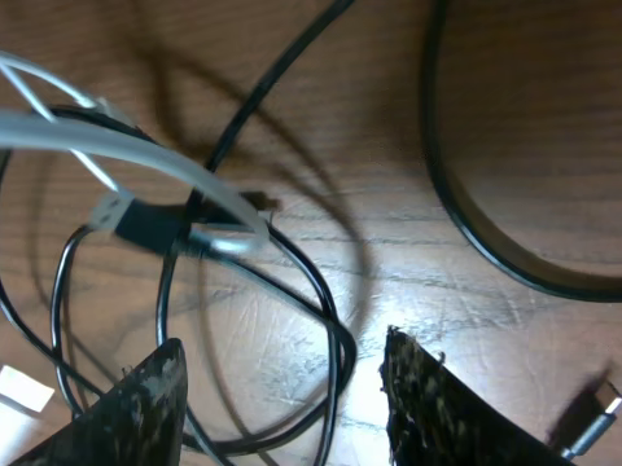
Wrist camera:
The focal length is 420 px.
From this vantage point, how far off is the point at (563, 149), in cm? Roughly 13.1 cm
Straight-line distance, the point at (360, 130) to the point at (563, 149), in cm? Roughly 6.0 cm
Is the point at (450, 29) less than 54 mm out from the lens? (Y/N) N
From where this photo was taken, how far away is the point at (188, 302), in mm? Roughly 178 mm
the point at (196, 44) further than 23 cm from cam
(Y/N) N
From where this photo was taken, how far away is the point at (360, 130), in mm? Roughly 144 mm
